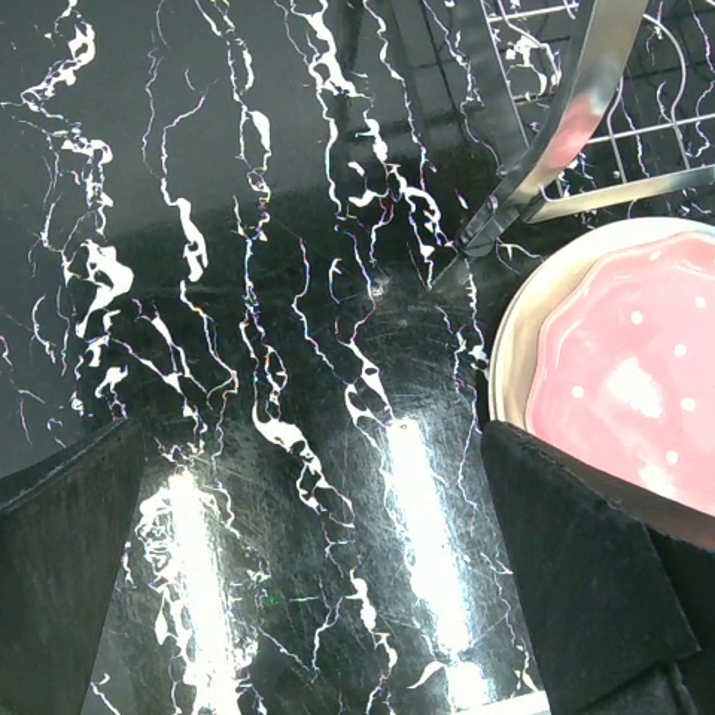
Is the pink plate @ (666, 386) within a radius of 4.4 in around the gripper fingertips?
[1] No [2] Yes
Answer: [1]
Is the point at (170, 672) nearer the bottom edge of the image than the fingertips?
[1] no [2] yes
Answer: [2]
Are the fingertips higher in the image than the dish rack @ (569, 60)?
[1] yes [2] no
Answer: [2]
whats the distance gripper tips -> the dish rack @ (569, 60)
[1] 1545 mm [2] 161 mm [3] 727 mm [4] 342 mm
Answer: [2]
